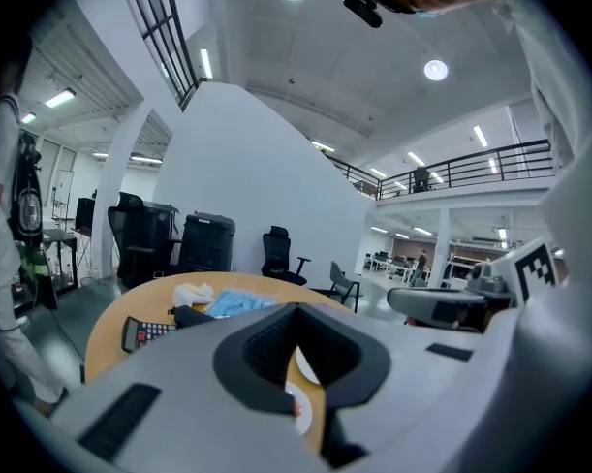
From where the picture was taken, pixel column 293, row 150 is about 2.4 m away.
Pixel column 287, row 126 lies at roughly 2.3 m from the camera.
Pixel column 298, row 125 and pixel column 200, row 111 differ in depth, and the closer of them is pixel column 200, row 111.
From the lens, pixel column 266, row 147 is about 2.2 m away.
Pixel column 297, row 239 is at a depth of 2.5 m.
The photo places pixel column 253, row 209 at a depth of 2.2 m.
